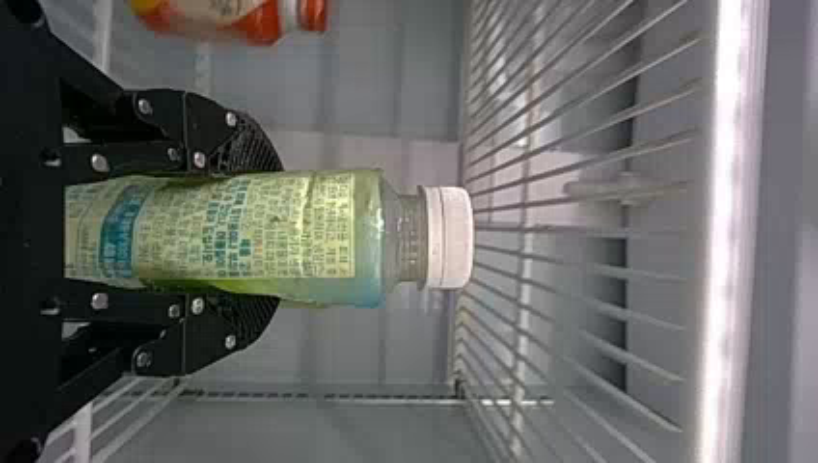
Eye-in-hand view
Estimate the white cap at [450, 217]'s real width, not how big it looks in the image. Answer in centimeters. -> 1.8 centimeters.
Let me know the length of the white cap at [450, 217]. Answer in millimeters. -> 40 millimeters.
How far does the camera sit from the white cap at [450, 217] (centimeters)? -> 16.1 centimeters.
